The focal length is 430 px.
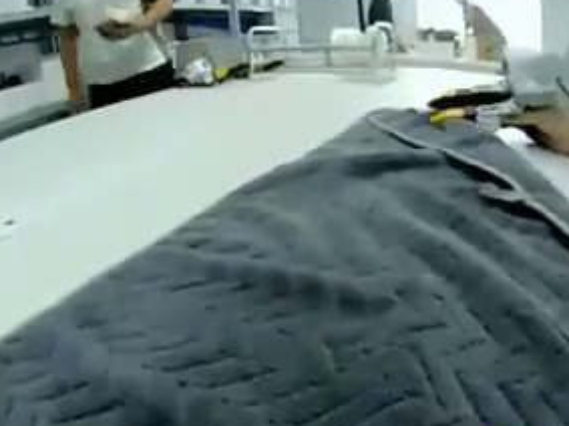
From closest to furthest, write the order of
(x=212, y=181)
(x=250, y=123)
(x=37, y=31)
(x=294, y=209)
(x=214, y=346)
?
1. (x=214, y=346)
2. (x=294, y=209)
3. (x=212, y=181)
4. (x=250, y=123)
5. (x=37, y=31)

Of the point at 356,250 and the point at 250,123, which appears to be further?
the point at 250,123

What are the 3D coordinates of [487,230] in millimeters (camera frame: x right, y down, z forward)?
(138, 8, 266)

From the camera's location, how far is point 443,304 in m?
0.193

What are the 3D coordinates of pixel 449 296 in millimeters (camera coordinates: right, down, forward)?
(83, 39, 199)

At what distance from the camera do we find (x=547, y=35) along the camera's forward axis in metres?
5.074

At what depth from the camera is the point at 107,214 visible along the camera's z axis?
333 millimetres

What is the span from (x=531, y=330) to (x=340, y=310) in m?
0.094

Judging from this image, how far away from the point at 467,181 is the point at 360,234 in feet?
0.487

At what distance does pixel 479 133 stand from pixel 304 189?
290 mm

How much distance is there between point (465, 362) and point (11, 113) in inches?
97.85

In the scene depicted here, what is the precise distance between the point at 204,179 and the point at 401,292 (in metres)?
0.242

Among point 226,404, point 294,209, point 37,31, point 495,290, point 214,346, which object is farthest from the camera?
point 37,31

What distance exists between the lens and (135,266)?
0.240 metres

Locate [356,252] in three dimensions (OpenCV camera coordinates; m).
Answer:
(0.042, 0.022, 0.245)

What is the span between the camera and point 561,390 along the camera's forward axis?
0.134 m

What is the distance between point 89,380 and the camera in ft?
0.495

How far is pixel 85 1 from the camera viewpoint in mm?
1371

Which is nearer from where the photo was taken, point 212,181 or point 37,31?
point 212,181

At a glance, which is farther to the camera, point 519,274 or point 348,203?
point 348,203

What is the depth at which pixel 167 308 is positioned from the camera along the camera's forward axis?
201 millimetres

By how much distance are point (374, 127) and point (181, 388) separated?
472 millimetres

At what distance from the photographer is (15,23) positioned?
2.041 meters
